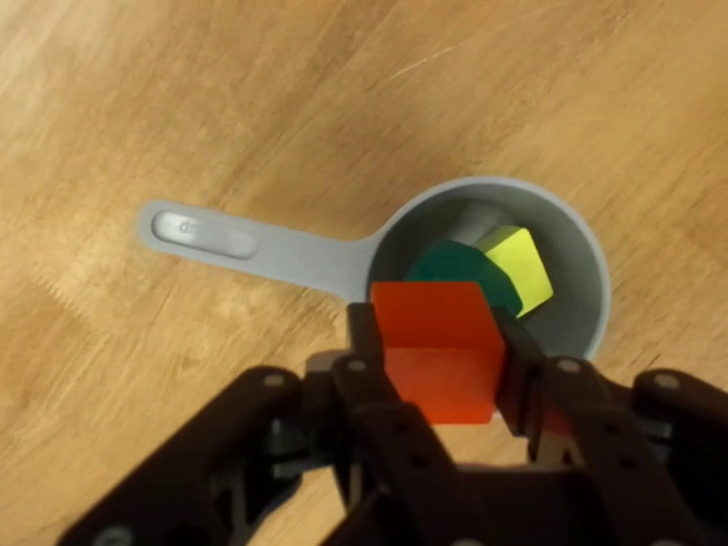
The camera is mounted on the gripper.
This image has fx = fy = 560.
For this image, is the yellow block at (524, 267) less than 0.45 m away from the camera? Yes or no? yes
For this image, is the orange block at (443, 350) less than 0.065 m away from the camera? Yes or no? no
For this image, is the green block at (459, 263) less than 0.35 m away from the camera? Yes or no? yes
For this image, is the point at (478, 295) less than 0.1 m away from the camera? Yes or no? no
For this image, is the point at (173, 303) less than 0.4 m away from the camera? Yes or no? yes
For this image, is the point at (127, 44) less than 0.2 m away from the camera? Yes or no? no
